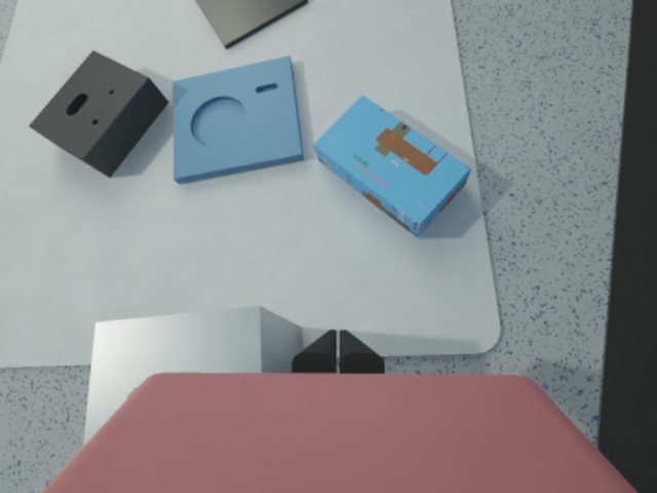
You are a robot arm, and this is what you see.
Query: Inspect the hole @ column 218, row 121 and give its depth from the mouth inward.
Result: ~4 millimeters
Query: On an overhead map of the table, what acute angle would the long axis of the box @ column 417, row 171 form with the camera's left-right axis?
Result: ~43°
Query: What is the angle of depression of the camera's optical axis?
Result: ~71°
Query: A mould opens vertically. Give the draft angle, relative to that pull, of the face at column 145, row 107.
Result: ~0°
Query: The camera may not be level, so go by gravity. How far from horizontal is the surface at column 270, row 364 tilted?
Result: ~90°
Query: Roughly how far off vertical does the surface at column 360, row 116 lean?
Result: ~90°
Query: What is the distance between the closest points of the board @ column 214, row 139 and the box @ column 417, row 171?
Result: ~11 millimeters
